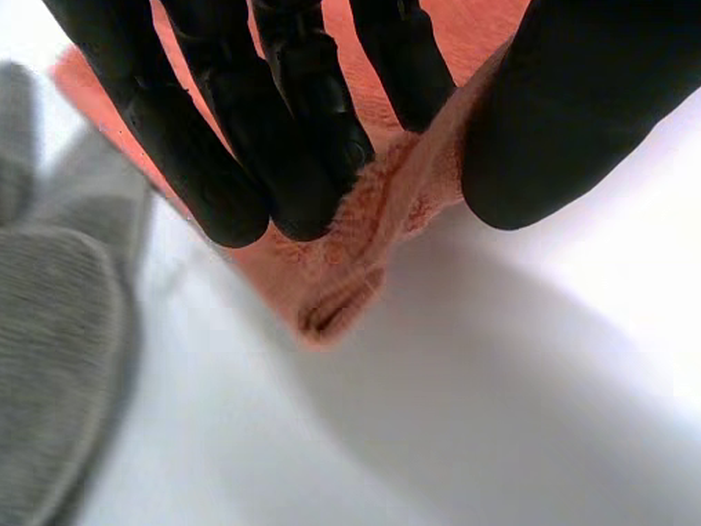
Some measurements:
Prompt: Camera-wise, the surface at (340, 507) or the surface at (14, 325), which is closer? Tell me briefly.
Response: The surface at (340, 507) is closer to the camera.

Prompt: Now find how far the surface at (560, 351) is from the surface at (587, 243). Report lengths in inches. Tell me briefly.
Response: roughly 1.5 in

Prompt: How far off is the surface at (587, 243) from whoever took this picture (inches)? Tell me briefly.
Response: That's 6.9 in.

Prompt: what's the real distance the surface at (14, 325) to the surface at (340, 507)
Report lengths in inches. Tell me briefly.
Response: They're about 5.6 in apart.

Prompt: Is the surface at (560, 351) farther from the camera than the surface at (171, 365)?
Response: No

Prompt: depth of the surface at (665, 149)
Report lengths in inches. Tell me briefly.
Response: 7.1 in, roughly.

